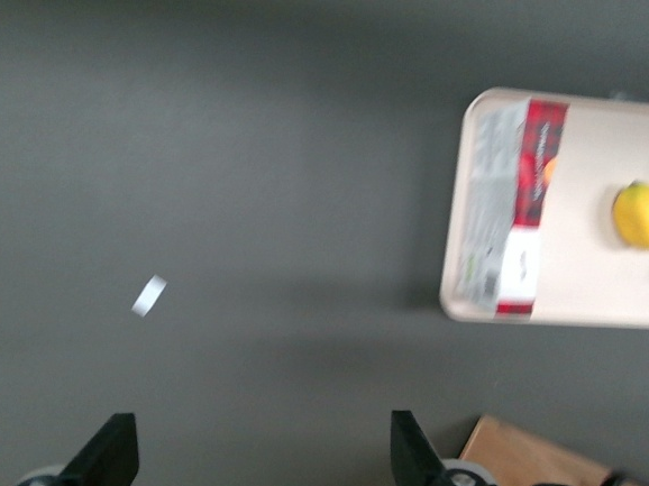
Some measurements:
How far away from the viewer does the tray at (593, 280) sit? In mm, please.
552 mm

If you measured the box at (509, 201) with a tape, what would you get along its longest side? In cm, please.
20.6 cm

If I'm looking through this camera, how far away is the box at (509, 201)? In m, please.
0.426 m

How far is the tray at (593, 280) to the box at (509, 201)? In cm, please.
22.6 cm

